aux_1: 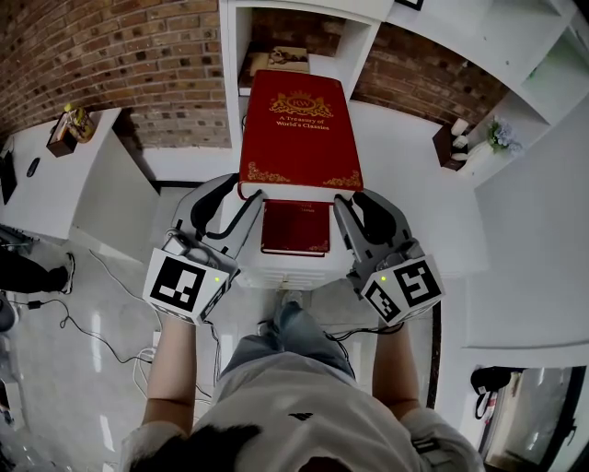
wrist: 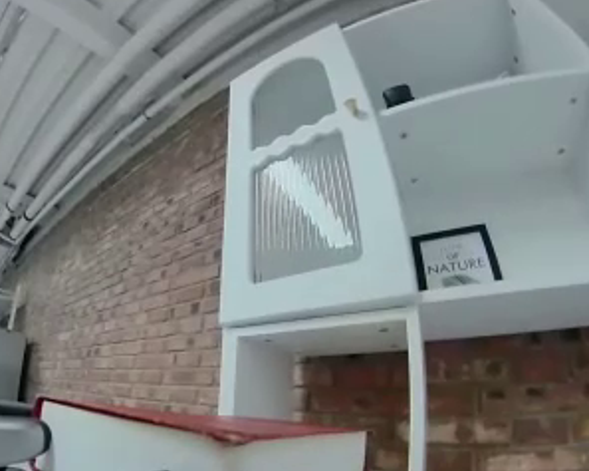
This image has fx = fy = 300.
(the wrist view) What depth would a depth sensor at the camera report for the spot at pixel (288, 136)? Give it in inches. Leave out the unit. 23.0
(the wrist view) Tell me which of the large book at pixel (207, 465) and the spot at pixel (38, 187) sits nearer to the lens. large book at pixel (207, 465)
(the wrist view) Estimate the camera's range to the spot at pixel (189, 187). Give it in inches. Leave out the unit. 49.2
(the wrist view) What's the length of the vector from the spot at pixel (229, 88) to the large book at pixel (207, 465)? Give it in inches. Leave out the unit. 64.4
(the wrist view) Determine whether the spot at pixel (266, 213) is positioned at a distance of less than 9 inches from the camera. no
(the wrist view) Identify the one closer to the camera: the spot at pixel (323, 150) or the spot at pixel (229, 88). spot at pixel (323, 150)
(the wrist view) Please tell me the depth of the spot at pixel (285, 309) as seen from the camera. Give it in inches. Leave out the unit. 16.8
